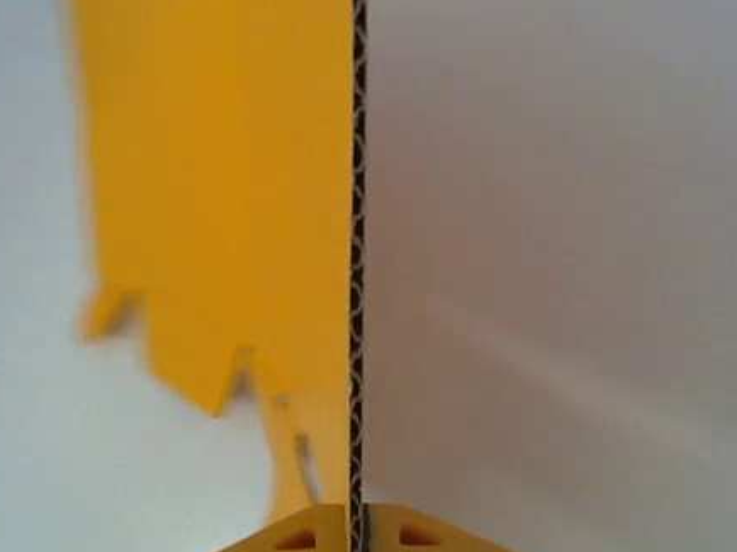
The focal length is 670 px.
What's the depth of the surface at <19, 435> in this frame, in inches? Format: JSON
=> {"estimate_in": 12.8}
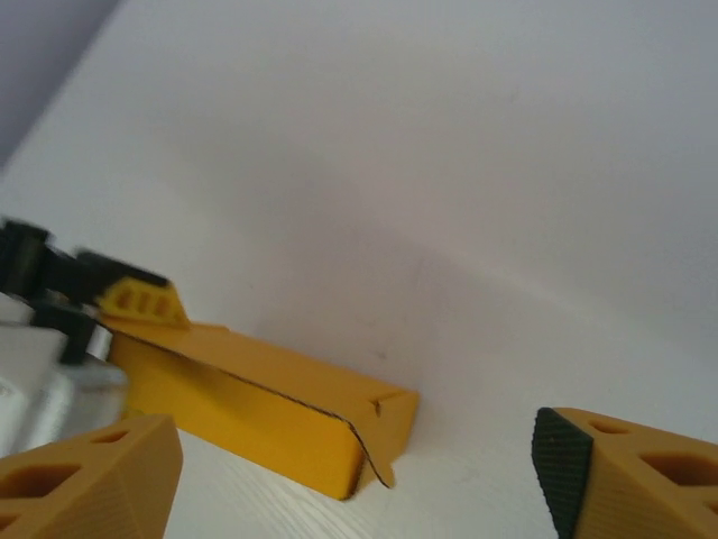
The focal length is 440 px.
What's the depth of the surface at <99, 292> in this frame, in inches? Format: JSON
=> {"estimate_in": 7.5}
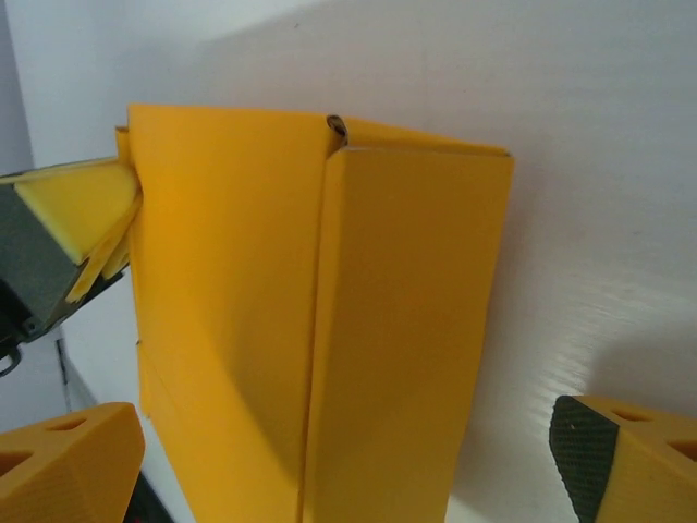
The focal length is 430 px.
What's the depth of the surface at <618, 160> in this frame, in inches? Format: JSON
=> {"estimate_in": 3.2}
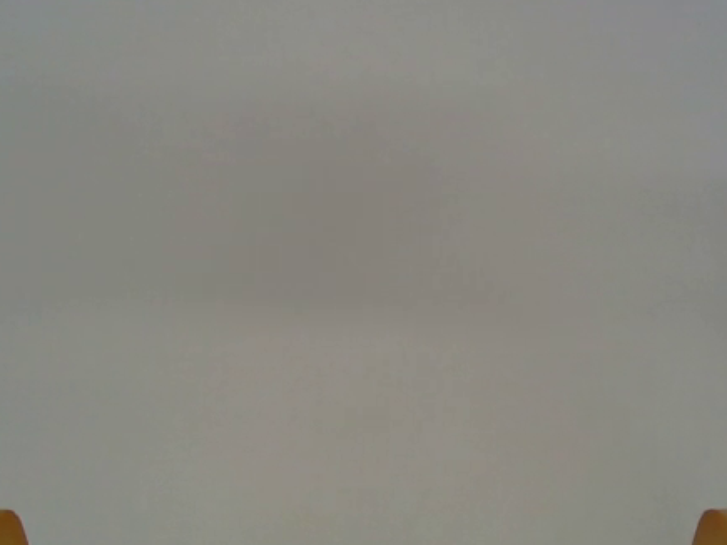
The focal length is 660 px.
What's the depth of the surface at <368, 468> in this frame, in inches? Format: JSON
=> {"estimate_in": 10.4}
